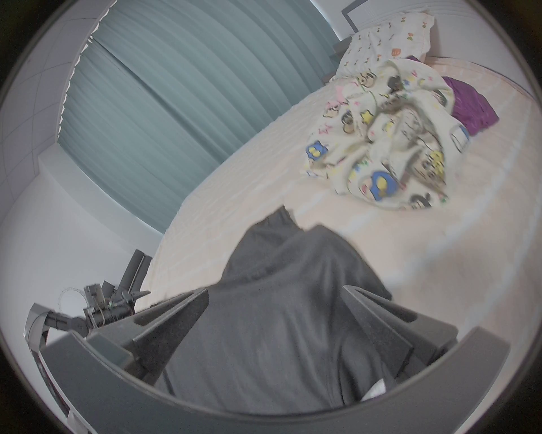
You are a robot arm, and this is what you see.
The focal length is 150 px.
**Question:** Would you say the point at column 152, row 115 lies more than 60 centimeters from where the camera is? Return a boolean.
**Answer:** true

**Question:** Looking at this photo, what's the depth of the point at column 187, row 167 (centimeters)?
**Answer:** 144.2 centimeters

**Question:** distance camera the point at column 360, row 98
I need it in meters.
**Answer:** 0.151 meters

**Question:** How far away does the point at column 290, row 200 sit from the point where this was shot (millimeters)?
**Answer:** 276 millimeters

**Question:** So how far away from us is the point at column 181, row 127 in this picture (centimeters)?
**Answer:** 114.7 centimeters

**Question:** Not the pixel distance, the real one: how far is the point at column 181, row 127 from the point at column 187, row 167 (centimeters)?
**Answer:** 44.0 centimeters

